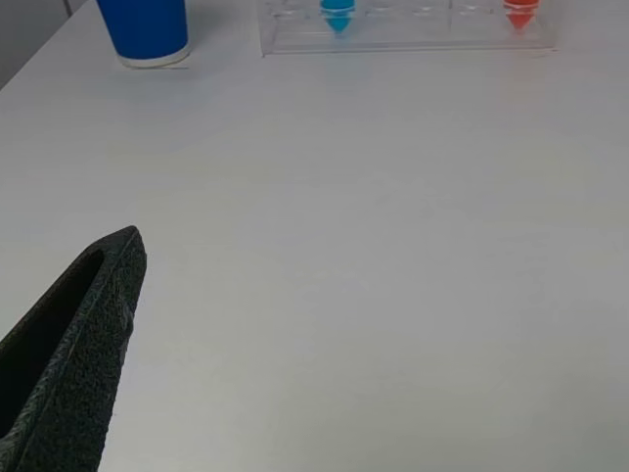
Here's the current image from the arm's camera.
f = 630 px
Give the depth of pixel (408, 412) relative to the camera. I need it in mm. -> About 253mm
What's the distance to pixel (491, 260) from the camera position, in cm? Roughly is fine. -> About 32cm
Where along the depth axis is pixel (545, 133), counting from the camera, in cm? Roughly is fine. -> About 41cm
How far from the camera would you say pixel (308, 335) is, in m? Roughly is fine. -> About 0.29m
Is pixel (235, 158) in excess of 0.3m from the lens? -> Yes
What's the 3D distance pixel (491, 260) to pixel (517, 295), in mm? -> About 26mm
